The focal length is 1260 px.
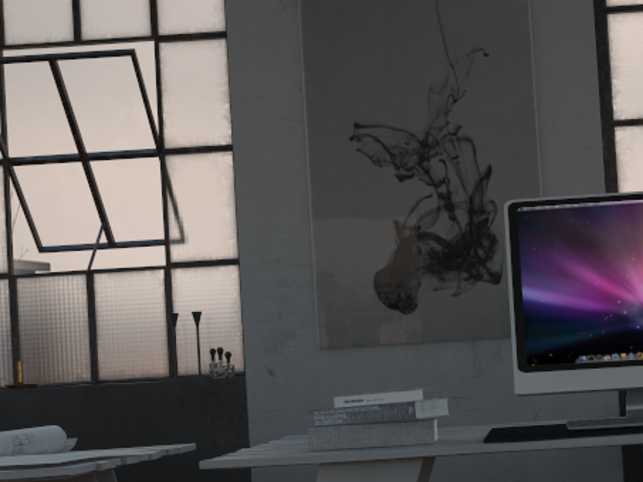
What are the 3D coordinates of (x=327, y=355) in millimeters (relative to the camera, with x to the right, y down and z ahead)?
(21, 418, 4618)

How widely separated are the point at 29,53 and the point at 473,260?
24015 mm

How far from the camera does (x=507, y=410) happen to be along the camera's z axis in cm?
451

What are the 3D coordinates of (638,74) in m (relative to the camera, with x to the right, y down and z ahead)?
(1.24, -0.66, 4.90)

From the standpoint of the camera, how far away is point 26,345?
5102 millimetres

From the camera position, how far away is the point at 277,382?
463 cm

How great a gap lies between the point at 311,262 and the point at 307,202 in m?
0.23

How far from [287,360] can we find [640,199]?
196cm

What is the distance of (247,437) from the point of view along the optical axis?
15.7 feet

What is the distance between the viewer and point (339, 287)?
4621 millimetres

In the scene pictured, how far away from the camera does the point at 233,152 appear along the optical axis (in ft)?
16.6

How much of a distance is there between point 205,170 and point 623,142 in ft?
5.42

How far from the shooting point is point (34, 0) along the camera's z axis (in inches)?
207

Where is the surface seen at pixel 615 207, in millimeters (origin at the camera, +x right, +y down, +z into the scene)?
(703, -82, 2976)

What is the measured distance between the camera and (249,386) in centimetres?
464

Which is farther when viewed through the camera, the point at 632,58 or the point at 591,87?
the point at 632,58

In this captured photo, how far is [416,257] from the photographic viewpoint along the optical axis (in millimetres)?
4592

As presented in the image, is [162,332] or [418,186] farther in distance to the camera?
[162,332]

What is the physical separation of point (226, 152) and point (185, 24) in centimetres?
54

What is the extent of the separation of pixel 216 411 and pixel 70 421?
556 mm

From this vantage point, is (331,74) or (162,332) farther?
(162,332)
